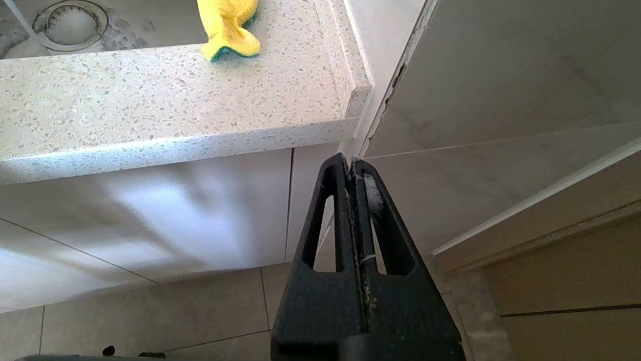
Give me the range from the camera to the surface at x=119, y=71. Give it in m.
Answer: 0.303 meters
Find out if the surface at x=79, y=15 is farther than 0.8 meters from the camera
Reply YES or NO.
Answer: NO
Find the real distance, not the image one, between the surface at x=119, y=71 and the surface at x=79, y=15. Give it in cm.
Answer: 39.8 centimeters
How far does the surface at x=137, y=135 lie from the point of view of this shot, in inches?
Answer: 11.1 inches
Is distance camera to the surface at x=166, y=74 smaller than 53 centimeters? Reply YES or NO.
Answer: YES
